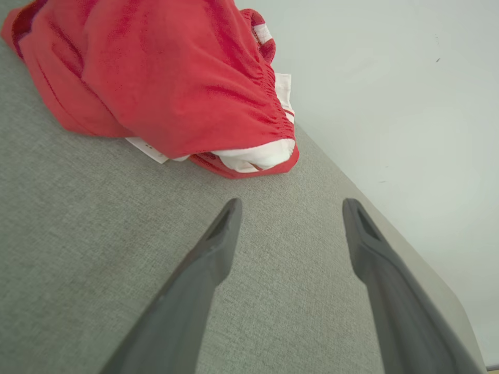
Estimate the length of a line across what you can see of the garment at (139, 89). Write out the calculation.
True size ≈ 20.6 cm
Edge pixels: (37, 89), (289, 89)
Size in the image = 289 − 37 = 252 px
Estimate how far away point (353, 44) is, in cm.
47.4
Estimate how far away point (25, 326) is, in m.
0.101
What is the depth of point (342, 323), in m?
0.232
